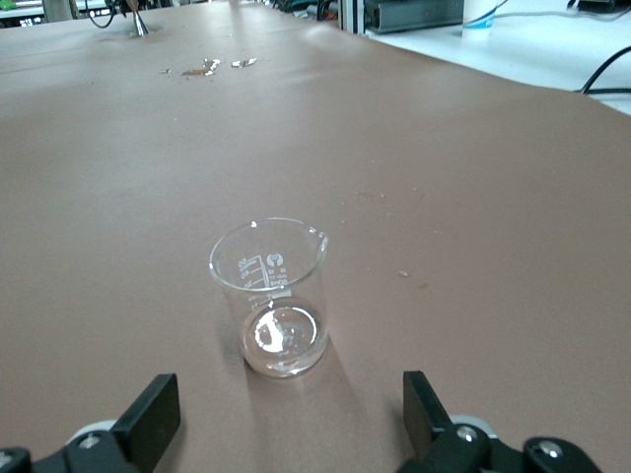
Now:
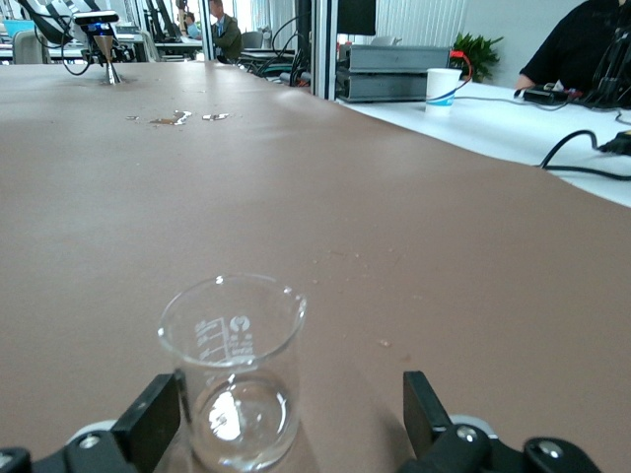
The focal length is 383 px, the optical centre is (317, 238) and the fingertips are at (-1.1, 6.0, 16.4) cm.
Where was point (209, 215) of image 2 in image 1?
[245, 164]
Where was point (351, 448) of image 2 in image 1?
[371, 357]
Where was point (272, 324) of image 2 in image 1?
[300, 258]
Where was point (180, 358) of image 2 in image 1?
[228, 289]
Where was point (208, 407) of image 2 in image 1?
[254, 325]
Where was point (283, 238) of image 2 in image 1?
[313, 183]
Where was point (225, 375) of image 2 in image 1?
[265, 301]
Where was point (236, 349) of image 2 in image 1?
[273, 281]
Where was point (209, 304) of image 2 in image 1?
[248, 244]
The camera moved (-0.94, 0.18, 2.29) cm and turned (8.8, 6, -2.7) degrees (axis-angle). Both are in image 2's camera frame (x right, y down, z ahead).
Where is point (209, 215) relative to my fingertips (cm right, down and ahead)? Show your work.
In image 1: (245, 164)
Lens distortion: small
Corrected for the turn = (245, 164) rotated by (-8.8, -6, 2.7) degrees = (206, 218)
Disparity in x = 206 - 209 = -3 px, too small to triangulate
Depth by eye ≈ 33.3 cm
Right of the camera = (x - centre x) · depth / focal length = (209 - 317) · 33.3 / 383 = -9.4 cm
Down from the camera = (y - centre y) · depth / focal length = (215 - 238) · 33.3 / 383 = -2.0 cm
Offset = (right, down, depth) - fingertips = (-9.4, -2.0, 33.3) - (-1.1, 6.0, 16.4) = (-8.3, -8.0, 16.9) cm
Between the fingers? no
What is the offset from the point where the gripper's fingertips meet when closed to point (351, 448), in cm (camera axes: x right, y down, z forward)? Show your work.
In image 1: (371, 357)
Lens distortion: small
Corrected for the turn = (371, 357) rotated by (-8.8, -6, 2.7) degrees = (325, 426)
Disparity in x = 325 - 351 = -26 px
Pixels from centre = 325 - 317 = 8 px
Depth = (focal length · move right - pixels from centre · move ahead) / disparity = (383 · (-0.94) - 8 · 2.29) / (-26) = (-360.02 - 18.32) / (-26) = -378.34 / (-26) = 14.6 cm
Right of the camera ≈ 1.3 cm
Down from the camera ≈ 8.2 cm
Offset = (right, down, depth) - fingertips = (1.3, 8.2, 14.6) - (-1.1, 6.0, 16.4) = (2.4, 2.2, -1.8) cm
Between the fingers? no
